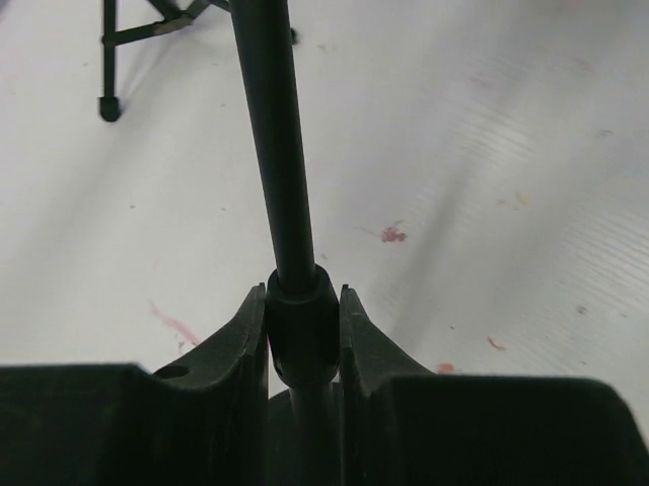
> If an object at the centre and the tripod leg at (109, 103) were listed from right to left, would the tripod leg at (109, 103) be listed before or after the centre object?
after
> Would a leftward sideways sweep of the gripper, in the camera's view, be the direction that could clip the tripod leg at (109, 103)?
yes
> Suppose the image is mirrored across its horizontal midline. Is the tripod stand at (176, 19) then right or left of centre?
left
